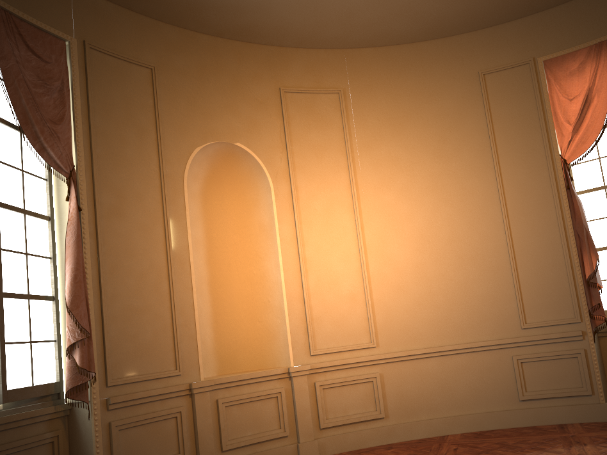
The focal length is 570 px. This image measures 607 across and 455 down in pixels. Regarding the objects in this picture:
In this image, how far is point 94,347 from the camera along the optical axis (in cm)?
431

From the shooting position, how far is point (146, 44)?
5369 mm

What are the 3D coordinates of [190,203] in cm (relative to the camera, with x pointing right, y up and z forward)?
(-112, 24, 573)

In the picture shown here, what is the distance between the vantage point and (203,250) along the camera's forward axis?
5.77 metres

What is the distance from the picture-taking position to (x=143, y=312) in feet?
15.5

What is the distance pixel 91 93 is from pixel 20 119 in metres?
0.73

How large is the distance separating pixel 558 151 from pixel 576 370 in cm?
223

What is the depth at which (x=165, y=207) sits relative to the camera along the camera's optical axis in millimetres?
5100

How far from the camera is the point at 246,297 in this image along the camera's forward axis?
584cm

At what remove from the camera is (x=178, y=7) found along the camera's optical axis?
5356 millimetres

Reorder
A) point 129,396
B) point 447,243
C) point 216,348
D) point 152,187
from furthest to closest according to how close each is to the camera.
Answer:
point 447,243 > point 216,348 > point 152,187 > point 129,396

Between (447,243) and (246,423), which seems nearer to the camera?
(246,423)

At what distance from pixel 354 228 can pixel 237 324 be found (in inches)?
61.9

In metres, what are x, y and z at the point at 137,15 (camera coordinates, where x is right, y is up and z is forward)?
(-1.51, 1.94, 5.38)

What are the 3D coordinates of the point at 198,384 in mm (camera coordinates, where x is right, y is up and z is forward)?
(-896, -1350, 4854)

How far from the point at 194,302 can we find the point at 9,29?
2.53 metres

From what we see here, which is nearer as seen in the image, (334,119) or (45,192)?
(45,192)

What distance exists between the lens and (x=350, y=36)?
20.2ft

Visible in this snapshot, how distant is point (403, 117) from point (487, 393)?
10.1ft

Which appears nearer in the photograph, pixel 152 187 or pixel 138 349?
pixel 138 349

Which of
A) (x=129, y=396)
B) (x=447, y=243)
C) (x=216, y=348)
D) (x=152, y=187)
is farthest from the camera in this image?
(x=447, y=243)

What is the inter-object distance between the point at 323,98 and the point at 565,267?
122 inches

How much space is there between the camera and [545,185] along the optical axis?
19.1ft
